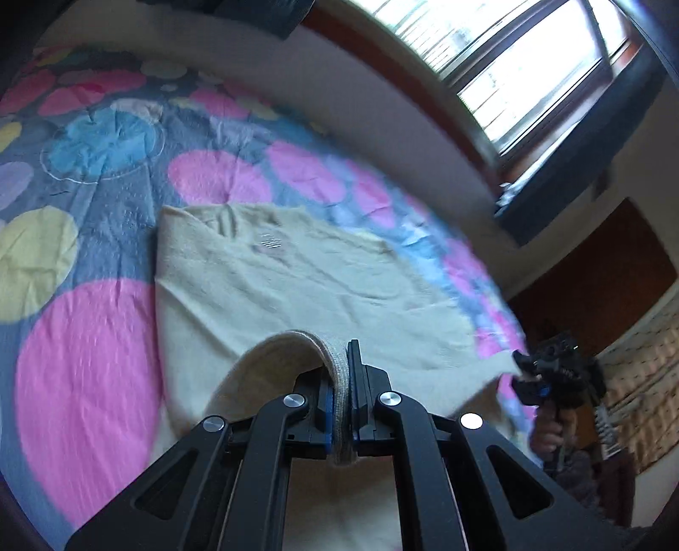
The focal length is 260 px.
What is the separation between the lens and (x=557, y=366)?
236 mm

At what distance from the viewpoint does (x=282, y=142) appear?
0.396 metres

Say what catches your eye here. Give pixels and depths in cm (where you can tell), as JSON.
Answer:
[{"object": "bed", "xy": [85, 360]}, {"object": "cream knit sweater", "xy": [306, 276], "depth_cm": 25.1}]

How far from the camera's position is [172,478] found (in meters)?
0.042

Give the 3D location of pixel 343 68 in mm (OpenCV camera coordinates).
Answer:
(5, -522, 472)

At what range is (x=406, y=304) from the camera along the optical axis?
34.8 centimetres

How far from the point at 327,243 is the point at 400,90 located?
556 millimetres

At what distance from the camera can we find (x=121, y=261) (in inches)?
5.32

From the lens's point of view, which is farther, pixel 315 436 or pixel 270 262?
pixel 270 262

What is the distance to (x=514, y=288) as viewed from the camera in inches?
76.90

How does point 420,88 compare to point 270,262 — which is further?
point 420,88

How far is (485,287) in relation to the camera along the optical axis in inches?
30.23

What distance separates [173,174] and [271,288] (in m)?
0.161

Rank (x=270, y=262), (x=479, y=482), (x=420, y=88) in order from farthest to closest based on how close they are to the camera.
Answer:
(x=420, y=88), (x=270, y=262), (x=479, y=482)

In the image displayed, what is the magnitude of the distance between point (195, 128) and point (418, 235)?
1.600 ft

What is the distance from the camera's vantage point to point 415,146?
706 mm

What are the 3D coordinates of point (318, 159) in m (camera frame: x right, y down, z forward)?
(-0.042, -0.234, 0.450)

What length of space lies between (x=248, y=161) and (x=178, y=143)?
0.330 ft
